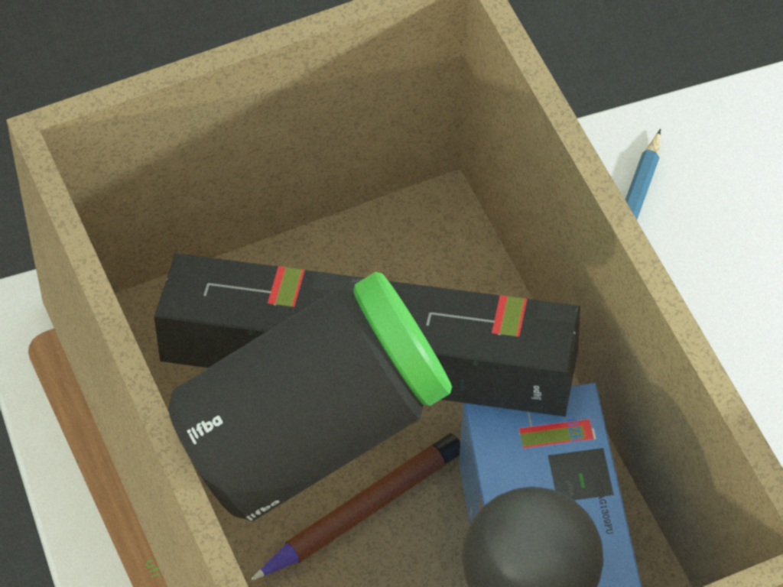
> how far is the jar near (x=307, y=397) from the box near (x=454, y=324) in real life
0.5 ft
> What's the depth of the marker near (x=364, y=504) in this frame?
4.5 ft
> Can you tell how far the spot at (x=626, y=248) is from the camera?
4.2 ft
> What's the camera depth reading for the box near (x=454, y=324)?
4.4 ft
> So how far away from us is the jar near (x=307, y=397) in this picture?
4.0 ft
